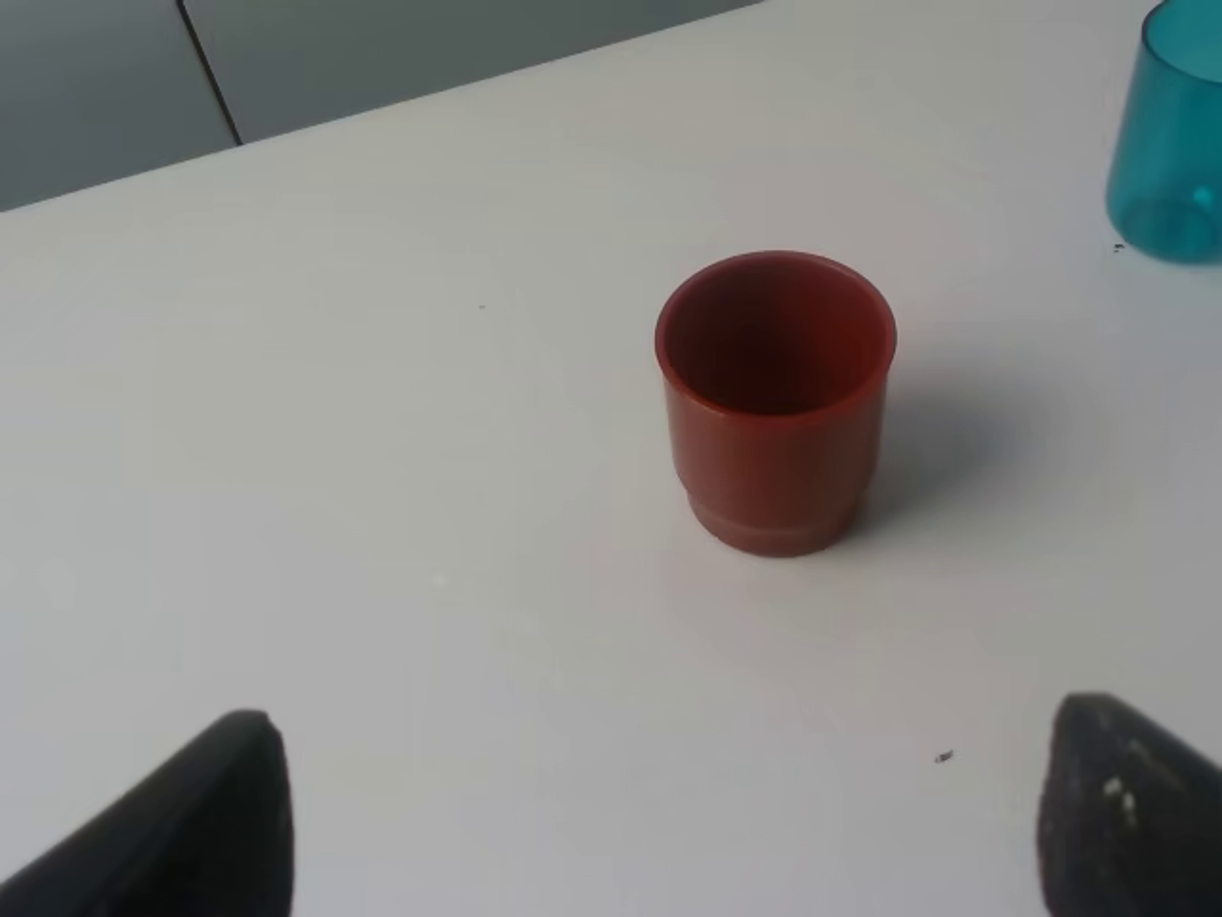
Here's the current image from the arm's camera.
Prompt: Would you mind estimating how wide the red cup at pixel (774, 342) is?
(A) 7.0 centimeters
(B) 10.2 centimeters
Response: A

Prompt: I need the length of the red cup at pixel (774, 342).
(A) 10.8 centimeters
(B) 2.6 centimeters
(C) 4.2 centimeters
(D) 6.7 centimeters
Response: A

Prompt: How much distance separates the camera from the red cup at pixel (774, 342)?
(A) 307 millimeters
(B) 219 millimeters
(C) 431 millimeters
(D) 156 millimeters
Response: C

